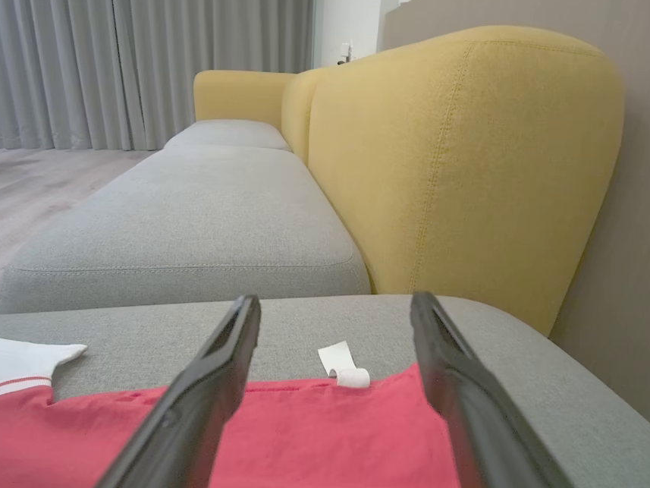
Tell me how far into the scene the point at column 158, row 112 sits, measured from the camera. 3.31 m or so.
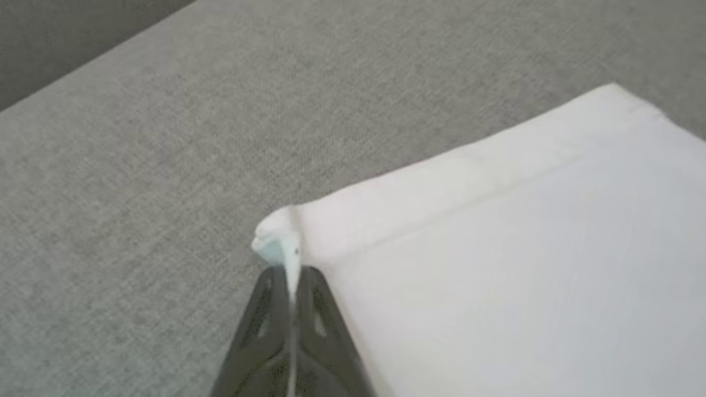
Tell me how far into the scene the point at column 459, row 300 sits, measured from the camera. 0.11 m or so.
